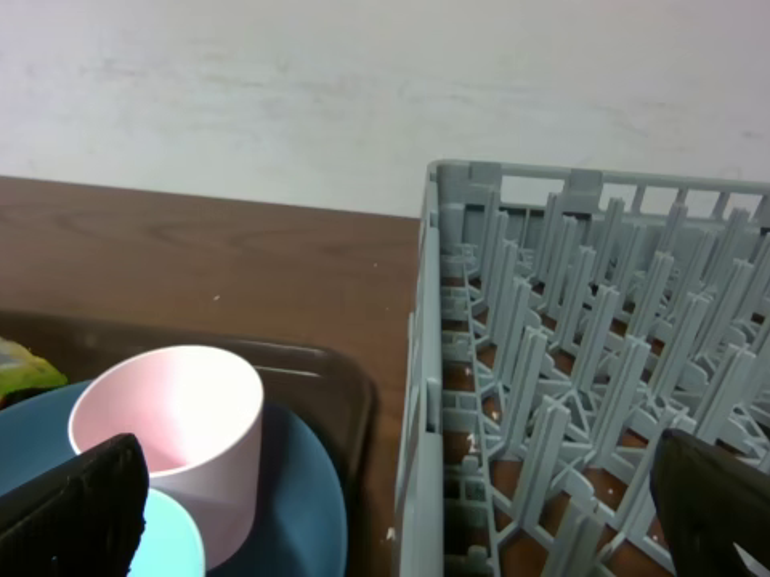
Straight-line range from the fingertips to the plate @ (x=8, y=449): 24.4 cm.
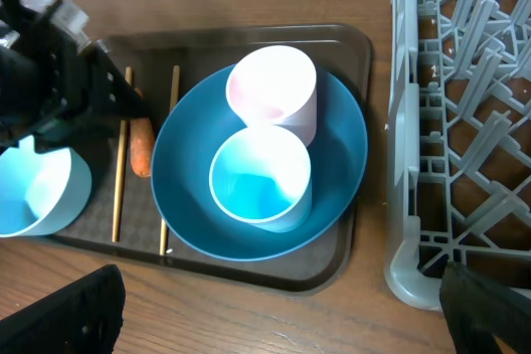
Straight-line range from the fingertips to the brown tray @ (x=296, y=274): 19.9 cm.
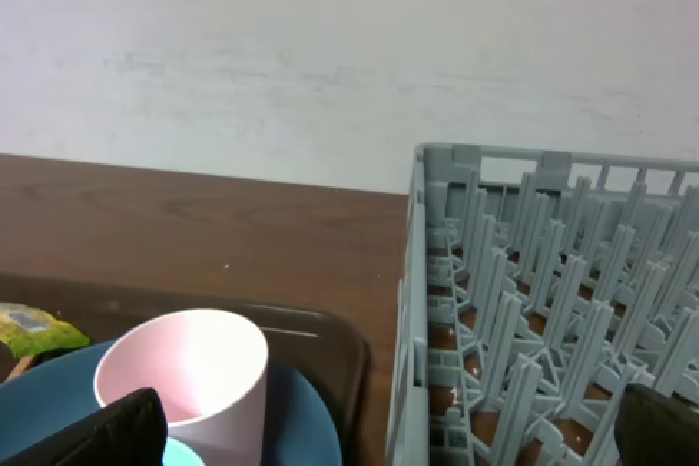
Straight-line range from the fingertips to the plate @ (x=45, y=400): 24.4 cm.
